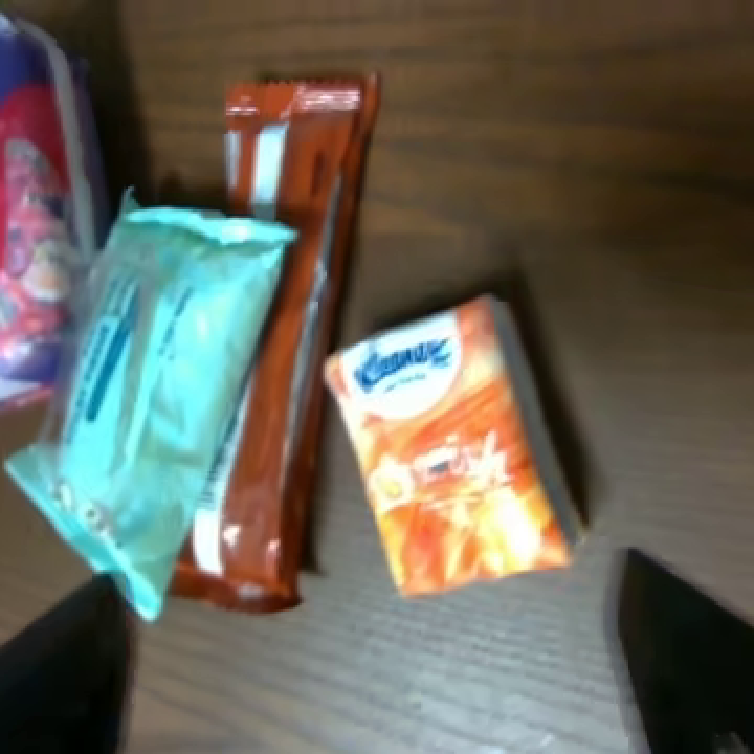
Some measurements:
Suppose someone rolled the pale teal plastic wipes packet at (153, 388) directly at the long reddish-brown foil bar wrapper. Would it head toward the left or right of the photo?
Right
A vertical partition drawn in the image halfway between the pale teal plastic wipes packet at (153, 388) and the long reddish-brown foil bar wrapper splits the picture in two. Which part holds the pale teal plastic wipes packet at (153, 388): left or right?
Left
